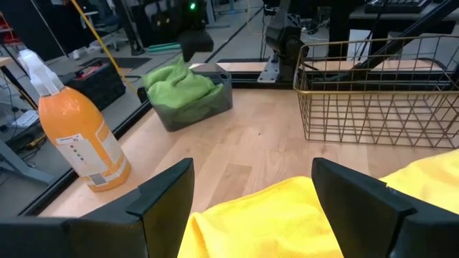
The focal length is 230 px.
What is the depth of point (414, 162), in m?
0.339
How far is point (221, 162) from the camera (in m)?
0.448
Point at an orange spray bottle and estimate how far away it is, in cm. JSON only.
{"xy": [75, 128], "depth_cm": 35.7}
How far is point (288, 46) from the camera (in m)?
0.543
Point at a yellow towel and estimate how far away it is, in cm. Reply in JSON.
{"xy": [270, 224], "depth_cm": 31.2}
